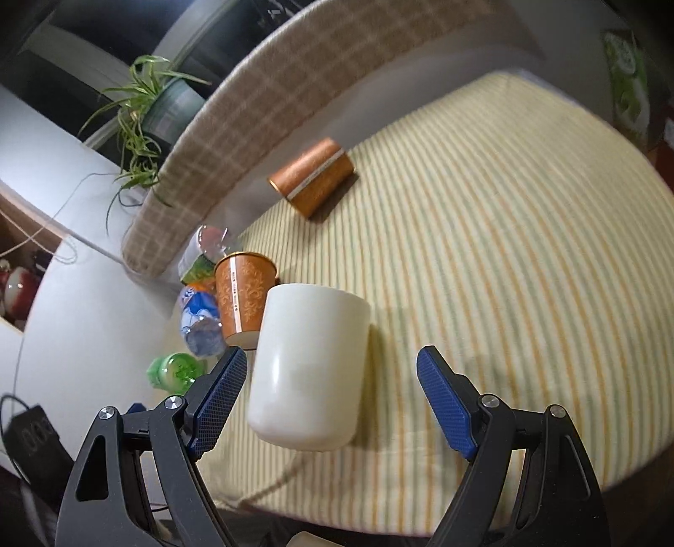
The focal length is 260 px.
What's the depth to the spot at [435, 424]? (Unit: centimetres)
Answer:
Roughly 12.6 centimetres
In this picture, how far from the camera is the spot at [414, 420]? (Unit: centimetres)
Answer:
Roughly 13.6 centimetres
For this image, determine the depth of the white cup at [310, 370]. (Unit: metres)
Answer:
Roughly 0.131 metres
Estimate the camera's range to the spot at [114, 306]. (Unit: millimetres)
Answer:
Roughly 480 millimetres
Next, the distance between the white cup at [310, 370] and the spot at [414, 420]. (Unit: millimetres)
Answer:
Roughly 72 millimetres
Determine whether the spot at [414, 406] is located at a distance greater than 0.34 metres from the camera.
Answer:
No
